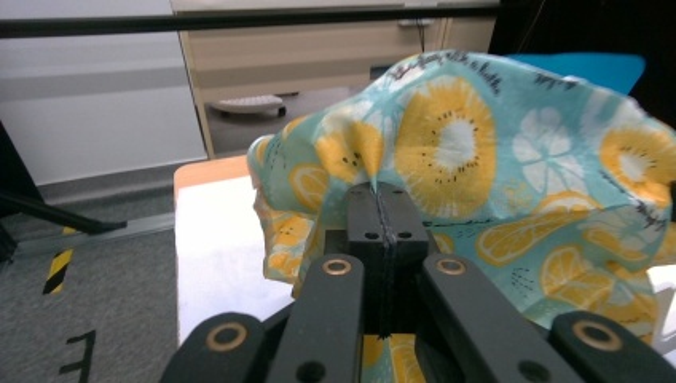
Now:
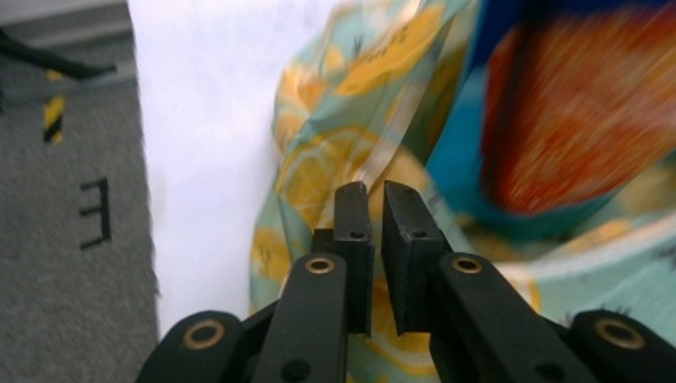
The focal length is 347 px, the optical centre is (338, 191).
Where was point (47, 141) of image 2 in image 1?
[46, 292]
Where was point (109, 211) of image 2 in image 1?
[90, 366]
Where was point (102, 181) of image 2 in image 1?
[91, 333]
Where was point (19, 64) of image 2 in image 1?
[41, 219]
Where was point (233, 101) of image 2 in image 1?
hidden
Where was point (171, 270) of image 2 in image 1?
out of view
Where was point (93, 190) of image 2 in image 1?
[79, 343]
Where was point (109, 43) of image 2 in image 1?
[124, 202]
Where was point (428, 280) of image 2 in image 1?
on the gripper
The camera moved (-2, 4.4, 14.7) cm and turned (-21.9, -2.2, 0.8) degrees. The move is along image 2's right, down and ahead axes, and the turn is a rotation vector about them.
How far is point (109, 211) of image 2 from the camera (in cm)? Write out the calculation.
Same point in image 1: (90, 366)
Lens distortion: small
Without the rotation = (90, 366) rotated by (21.9, 2.2, -0.8) degrees = (135, 221)
Disparity in x = 135 - 109 = 26 px
Pixels from centre = 135 - 338 = -203 px
Depth = (focal length * move right - pixels from centre * move ahead) / disparity = (347 * (-2) - (-203) * 14.7) / 26 = (-694 - (-2984.1)) / 26 = 2290.1 / 26 = 88.1 cm
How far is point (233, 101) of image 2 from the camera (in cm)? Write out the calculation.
Same point in image 1: hidden, so can't triangulate
Depth by eye ~ 20.5 cm
